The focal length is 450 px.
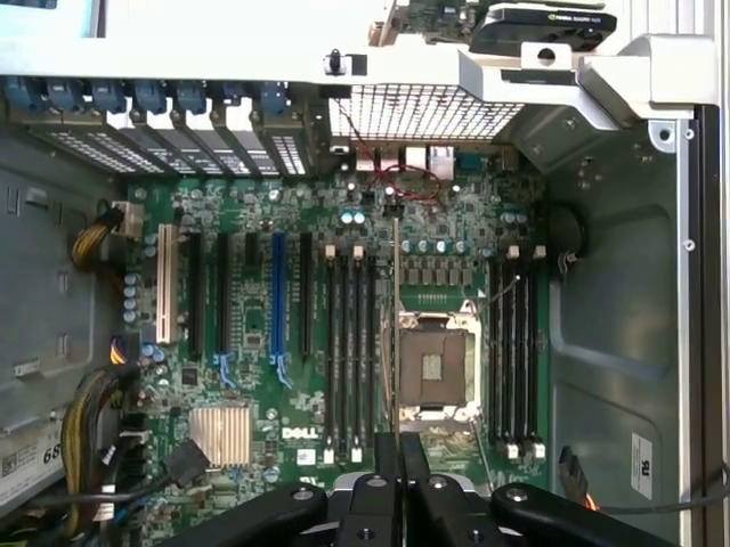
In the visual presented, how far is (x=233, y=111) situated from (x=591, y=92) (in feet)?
0.588

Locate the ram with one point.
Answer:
(395, 332)

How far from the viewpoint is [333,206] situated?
0.347 metres

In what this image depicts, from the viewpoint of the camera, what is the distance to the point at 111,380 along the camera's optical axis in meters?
0.263

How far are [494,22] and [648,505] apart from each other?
11.99 inches

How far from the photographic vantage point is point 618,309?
263mm

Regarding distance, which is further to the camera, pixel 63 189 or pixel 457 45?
pixel 457 45

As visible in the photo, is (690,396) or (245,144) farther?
(245,144)

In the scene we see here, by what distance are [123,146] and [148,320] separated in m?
0.132

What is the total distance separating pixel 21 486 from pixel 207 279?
6.43 inches

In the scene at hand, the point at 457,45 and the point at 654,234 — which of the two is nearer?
the point at 654,234

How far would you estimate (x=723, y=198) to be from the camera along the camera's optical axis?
0.651ft

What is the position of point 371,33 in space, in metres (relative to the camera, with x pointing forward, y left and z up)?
(0.327, -0.005, 0.180)

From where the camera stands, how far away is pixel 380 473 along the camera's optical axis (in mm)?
107

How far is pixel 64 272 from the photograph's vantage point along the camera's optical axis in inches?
10.84

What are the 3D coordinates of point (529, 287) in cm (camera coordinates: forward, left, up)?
(34.8, -12.9, -0.7)

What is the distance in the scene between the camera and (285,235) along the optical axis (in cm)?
34.2

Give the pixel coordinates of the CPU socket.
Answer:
(435, 364)

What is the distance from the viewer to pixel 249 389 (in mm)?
339
